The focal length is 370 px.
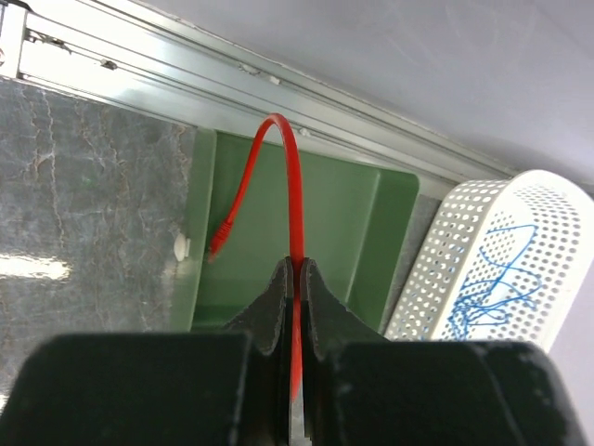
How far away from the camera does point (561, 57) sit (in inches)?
6.98

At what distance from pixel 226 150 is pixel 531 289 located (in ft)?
1.53

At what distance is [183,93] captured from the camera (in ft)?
0.93

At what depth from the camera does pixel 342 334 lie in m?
0.08

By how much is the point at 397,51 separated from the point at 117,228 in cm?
24.4

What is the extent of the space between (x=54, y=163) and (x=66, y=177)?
0.01m

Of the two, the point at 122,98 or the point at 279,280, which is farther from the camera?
the point at 122,98

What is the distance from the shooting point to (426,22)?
185 mm

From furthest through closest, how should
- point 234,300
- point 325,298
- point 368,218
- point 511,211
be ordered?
point 511,211 → point 368,218 → point 234,300 → point 325,298

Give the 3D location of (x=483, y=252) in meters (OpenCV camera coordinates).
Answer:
(0.248, 0.038, 0.495)

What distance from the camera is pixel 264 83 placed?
0.31 metres

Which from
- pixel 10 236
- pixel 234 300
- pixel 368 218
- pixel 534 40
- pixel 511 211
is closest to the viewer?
pixel 534 40

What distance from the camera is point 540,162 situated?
424 mm

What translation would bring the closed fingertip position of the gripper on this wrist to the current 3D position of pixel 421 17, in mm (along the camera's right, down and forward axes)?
(62, -123, 32)

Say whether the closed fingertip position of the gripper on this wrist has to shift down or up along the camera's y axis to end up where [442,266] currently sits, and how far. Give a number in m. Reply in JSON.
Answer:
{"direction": "down", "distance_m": 0.027}

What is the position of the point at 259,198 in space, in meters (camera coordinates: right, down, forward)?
(-0.039, -0.024, 0.333)

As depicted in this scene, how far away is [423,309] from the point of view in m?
0.40

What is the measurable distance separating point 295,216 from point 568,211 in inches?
17.99

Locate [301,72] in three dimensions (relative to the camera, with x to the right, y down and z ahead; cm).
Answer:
(-0.1, -13.9, 33.1)

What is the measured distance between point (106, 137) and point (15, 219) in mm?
85

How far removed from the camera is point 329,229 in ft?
1.24

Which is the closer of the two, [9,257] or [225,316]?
[9,257]

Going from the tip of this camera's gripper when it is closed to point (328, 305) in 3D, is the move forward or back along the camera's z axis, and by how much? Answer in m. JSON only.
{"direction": "back", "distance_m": 0.052}

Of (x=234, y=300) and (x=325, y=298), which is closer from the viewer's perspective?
(x=325, y=298)

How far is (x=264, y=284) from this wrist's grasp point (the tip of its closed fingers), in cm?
21.9

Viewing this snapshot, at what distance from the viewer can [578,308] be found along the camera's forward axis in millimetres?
496

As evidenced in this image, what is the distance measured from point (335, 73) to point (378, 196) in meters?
0.13
